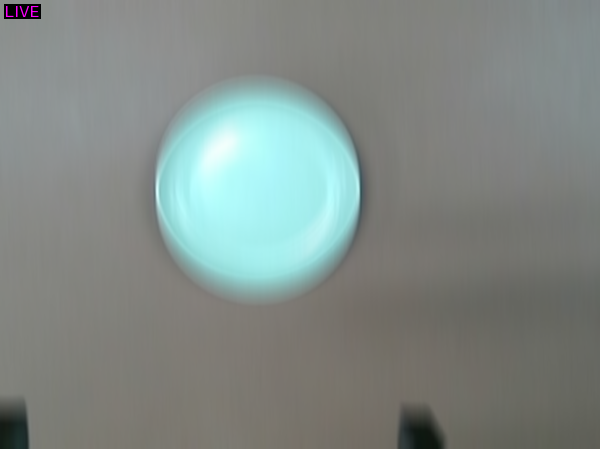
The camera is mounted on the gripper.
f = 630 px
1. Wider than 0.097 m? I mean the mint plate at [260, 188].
Yes
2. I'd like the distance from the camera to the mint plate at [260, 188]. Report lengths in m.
Its depth is about 0.632 m.
